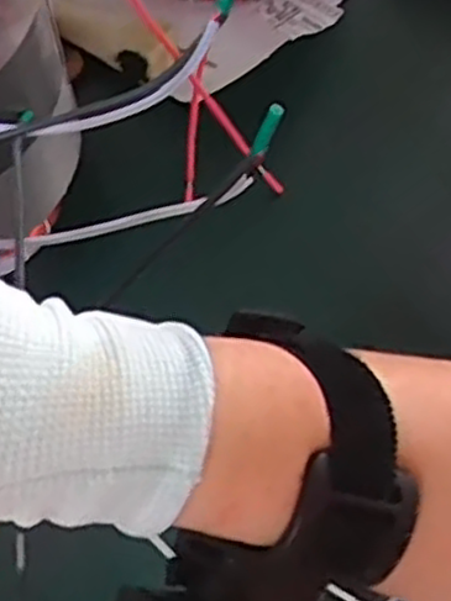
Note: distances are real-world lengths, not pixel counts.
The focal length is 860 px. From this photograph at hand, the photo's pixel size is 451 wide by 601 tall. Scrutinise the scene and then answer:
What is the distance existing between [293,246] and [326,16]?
17.2cm

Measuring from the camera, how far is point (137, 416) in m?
0.195

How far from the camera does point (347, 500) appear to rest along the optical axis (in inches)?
8.65

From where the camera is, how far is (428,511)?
0.236 metres

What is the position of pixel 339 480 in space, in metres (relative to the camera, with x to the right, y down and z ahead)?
(0.028, 0.044, 0.219)

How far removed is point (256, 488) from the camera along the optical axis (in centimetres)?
21.0

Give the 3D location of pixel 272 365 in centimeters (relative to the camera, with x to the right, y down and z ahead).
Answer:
(1.2, 1.6, 22.2)

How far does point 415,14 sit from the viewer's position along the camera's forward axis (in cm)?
52.6

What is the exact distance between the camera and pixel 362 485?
0.731ft

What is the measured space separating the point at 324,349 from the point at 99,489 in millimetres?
78

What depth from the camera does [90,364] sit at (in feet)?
0.633

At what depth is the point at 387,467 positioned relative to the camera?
0.746 feet

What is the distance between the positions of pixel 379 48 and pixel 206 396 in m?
0.376

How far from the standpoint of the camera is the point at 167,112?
1.589 feet

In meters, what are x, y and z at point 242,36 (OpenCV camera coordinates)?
(0.011, -0.165, 0.518)
